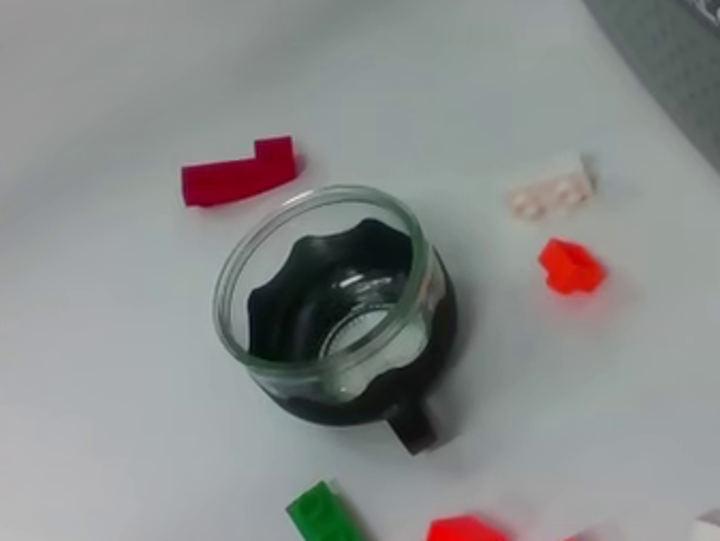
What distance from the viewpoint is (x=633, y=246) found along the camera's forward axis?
1.440 ft

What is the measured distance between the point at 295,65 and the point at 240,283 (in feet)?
0.505

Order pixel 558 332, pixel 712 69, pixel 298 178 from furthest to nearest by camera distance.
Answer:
pixel 298 178, pixel 558 332, pixel 712 69

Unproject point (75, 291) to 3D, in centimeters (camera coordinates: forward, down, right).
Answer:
(54.4, 0.9, -11.8)

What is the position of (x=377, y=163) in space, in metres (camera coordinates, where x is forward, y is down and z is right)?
(0.515, -0.043, 0.007)

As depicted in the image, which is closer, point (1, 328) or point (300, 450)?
point (300, 450)

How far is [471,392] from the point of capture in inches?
17.00

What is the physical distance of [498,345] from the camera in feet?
1.439

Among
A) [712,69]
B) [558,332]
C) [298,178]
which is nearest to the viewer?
[712,69]

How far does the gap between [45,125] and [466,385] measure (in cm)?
28.5

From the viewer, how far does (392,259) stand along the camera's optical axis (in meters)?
0.447

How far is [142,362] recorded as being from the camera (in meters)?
0.504

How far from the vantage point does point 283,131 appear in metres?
0.550

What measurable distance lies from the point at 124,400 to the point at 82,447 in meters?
0.023

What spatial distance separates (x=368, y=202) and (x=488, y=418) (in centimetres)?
8.4

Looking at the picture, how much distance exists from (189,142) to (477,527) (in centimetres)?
25.2

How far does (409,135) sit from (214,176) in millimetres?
82

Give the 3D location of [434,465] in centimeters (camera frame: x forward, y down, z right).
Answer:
(42.1, 6.3, 2.4)

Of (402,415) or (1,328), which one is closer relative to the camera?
(402,415)

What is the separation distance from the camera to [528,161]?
1.580 ft

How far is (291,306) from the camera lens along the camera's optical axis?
457 mm

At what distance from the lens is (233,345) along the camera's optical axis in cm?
42.5

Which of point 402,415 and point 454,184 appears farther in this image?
point 454,184
